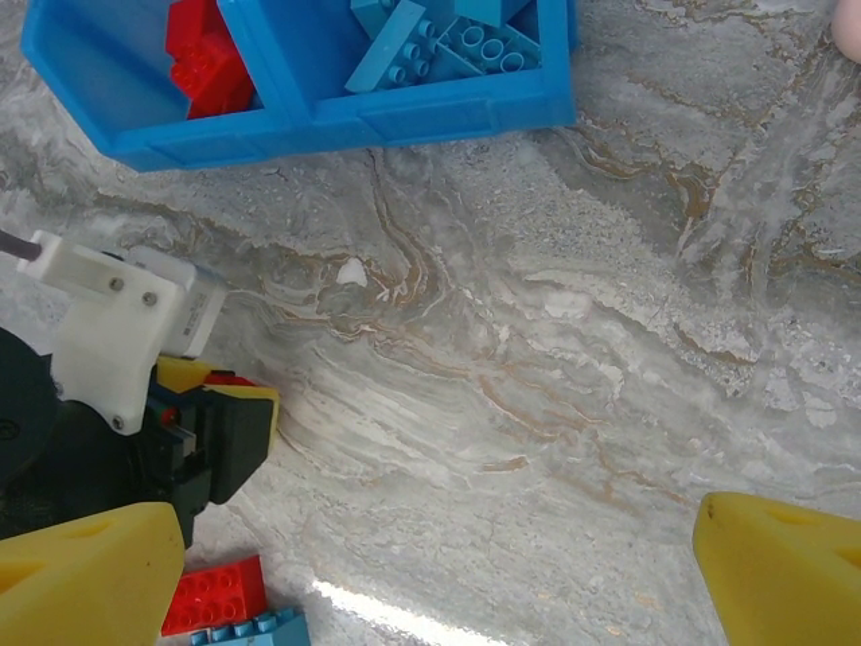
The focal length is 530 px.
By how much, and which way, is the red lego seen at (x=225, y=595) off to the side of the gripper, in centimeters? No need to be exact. About 12 cm left, I think.
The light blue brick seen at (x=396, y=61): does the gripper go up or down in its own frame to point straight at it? Move the gripper up.
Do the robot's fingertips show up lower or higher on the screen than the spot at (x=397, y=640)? In the picture, the robot's fingertips appear higher than the spot at (x=397, y=640).
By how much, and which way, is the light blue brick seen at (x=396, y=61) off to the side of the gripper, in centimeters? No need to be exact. About 2 cm left, I think.
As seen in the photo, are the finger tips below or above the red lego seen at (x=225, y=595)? The finger tips appear above the red lego seen at (x=225, y=595) in the photo.
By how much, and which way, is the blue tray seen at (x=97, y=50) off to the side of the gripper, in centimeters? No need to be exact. About 22 cm left, I think.
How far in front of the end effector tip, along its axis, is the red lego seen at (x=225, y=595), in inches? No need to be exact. 5 in along the approach axis.
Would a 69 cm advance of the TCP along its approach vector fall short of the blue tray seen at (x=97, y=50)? No
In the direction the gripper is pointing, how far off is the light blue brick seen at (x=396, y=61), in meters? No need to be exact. About 0.28 m, forward only.
